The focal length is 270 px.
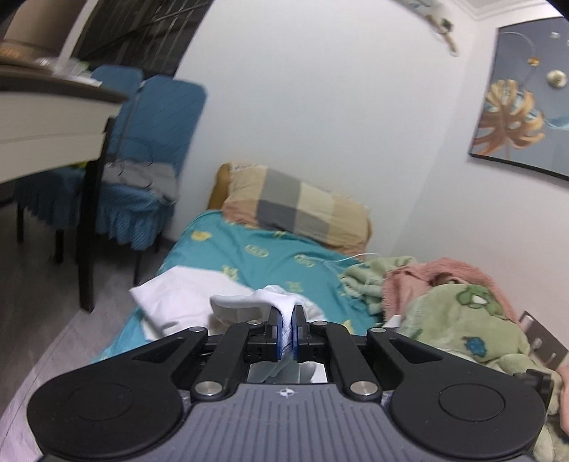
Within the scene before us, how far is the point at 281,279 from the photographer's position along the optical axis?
77.0 cm

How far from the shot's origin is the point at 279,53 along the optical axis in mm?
1109

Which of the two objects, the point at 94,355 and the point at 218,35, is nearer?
the point at 94,355

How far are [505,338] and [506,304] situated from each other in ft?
0.655

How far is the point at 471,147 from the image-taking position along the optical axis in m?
1.072

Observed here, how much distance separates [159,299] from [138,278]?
804 mm

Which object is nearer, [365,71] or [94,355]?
[94,355]

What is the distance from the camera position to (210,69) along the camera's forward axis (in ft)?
3.652

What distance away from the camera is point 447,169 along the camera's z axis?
1.256 m

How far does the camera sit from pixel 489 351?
40.7 centimetres

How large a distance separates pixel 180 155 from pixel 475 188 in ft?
4.887

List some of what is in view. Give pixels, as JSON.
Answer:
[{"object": "floor", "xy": [53, 320]}]

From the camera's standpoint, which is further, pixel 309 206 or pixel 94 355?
pixel 309 206

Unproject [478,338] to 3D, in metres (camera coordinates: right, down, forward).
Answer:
(0.408, 0.191, 0.433)

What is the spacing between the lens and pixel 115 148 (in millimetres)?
1063

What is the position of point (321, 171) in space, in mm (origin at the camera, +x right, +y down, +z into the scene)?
(182, -409, 1356)

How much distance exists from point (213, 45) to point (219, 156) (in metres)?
0.643

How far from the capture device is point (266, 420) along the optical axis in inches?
1.95
